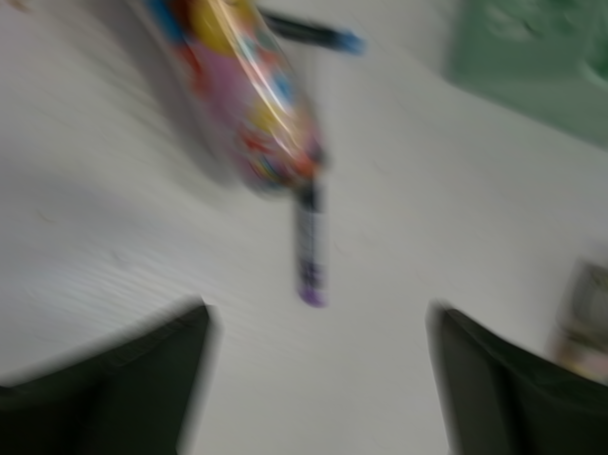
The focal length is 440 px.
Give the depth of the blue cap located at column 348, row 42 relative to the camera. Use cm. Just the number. 22.5
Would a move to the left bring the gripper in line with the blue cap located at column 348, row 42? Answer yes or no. No.
